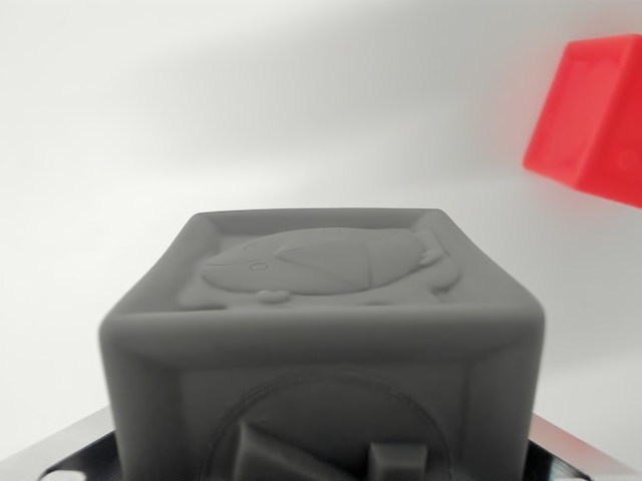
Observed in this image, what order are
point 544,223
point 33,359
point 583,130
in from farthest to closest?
point 33,359 → point 544,223 → point 583,130

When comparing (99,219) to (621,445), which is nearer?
(99,219)

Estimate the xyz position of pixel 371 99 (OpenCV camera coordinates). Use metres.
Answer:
(0.019, -0.063, 0.225)

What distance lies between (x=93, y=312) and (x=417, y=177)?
0.565 ft

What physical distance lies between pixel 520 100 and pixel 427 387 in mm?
187

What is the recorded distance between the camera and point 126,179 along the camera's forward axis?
23.6 centimetres

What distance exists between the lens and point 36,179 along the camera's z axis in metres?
0.237

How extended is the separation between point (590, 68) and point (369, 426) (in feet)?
0.584

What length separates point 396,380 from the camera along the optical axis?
0.230 feet

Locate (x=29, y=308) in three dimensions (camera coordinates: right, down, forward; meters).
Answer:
(-0.149, 0.033, 0.255)

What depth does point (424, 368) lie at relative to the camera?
0.071 metres

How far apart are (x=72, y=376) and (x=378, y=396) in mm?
245

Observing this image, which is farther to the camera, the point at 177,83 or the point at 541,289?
the point at 541,289

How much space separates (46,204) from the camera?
240 millimetres

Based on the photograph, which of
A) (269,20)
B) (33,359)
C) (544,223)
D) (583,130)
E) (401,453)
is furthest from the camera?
(33,359)

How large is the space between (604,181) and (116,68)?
0.660 ft

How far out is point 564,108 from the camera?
0.671 feet

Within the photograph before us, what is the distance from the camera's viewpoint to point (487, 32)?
0.216m

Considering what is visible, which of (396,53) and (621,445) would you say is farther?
(621,445)

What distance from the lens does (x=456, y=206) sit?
238 mm

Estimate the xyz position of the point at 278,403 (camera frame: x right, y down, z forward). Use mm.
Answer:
(-7, 22, 70)

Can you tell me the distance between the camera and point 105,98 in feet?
0.742

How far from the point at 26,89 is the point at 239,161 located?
3.83 inches
